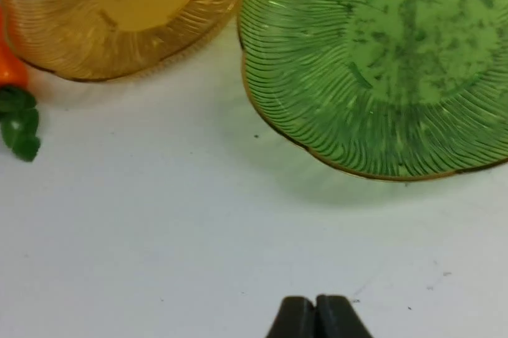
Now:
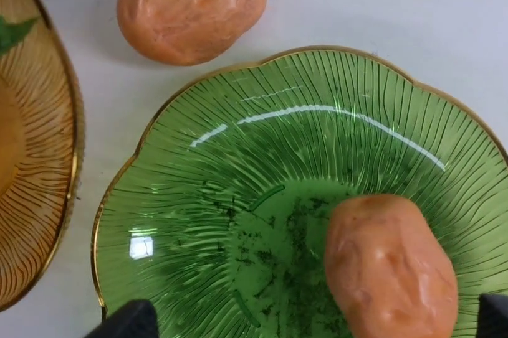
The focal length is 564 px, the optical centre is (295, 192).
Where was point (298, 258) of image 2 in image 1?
[409, 34]
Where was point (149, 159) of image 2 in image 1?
out of view
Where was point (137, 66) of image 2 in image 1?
out of view
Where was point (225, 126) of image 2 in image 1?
out of view
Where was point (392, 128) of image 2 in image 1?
out of view
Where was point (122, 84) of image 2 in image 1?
out of view
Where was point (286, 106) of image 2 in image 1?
out of view
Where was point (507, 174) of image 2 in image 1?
out of view
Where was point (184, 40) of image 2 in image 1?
out of view
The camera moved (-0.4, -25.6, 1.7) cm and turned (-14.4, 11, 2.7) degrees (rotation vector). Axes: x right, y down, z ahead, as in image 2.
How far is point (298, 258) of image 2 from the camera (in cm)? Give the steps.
In image 1: (409, 34)
Lens distortion: small
Corrected for the turn = (409, 34) rotated by (14.4, -11, -2.7) degrees = (293, -133)
Parallax in y = -133 - 258 = -391 px
Pixels from centre = -133 - 192 = -325 px
Depth = (focal length × move down - pixels from centre × move ahead) / parallax = (564 × (-25.6) - (-325) × 1.7) / (-391) = (-14438.4 - (-552.5)) / (-391) = -13885.9 / (-391) = 35.5 cm
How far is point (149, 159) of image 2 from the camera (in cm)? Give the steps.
In image 1: out of view, so can't triangulate
Estimated depth ≈ 33.9 cm
